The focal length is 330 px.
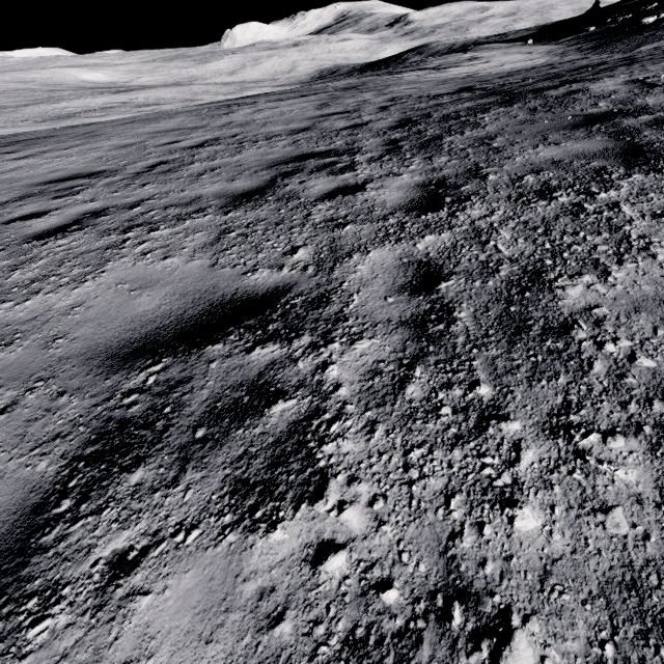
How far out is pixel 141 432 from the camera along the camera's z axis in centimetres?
155

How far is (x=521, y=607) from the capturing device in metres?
0.95

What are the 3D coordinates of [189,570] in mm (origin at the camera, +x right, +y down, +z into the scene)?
(-477, 796, 1109)

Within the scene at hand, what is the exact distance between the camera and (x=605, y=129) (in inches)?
164

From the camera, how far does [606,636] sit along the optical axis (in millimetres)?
891

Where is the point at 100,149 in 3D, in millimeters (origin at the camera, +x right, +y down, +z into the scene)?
(-5219, -4098, 7473)

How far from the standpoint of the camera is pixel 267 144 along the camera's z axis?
248 inches

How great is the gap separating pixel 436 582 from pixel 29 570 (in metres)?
1.39

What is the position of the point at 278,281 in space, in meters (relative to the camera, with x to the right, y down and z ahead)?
(-0.39, -0.37, 2.41)

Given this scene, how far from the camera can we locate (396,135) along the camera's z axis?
5.73 m

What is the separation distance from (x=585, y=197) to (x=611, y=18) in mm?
42785

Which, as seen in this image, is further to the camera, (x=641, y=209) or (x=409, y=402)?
(x=641, y=209)

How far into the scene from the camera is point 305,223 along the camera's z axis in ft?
10.3

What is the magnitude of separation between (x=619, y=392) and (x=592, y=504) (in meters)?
0.56

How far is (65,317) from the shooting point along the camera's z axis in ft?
7.73

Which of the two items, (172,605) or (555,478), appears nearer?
(172,605)

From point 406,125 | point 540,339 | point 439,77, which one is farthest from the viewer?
point 439,77

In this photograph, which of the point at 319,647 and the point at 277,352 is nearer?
the point at 319,647

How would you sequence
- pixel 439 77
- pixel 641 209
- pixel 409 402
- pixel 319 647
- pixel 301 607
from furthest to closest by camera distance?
pixel 439 77 > pixel 641 209 > pixel 409 402 > pixel 301 607 > pixel 319 647

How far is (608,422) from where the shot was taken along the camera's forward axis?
1.33 meters

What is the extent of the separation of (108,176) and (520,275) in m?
6.43

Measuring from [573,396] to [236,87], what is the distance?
292 feet

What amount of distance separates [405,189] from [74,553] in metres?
3.76
